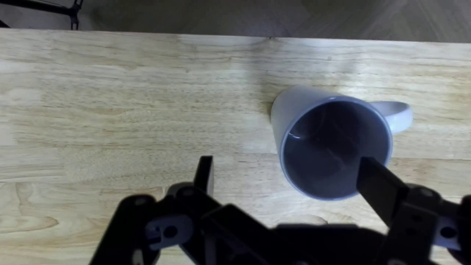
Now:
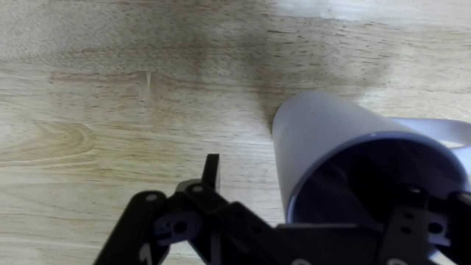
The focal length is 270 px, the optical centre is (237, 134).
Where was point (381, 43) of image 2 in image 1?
hidden
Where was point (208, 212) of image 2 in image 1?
on the gripper
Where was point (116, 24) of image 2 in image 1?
[143, 161]
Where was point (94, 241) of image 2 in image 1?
out of view
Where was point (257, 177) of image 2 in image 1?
hidden
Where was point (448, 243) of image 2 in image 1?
on the gripper
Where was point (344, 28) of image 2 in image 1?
hidden
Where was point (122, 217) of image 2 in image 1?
on the gripper
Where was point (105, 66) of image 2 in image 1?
[135, 184]
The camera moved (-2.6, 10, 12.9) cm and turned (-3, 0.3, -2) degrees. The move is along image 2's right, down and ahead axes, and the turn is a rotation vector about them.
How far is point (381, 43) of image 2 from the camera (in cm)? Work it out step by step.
Same point in image 1: hidden, so can't triangulate
Estimated depth ≈ 22.0 cm
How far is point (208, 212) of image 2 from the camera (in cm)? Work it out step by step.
Same point in image 1: it moves with the camera, so can't triangulate
Estimated depth ≈ 9.8 cm
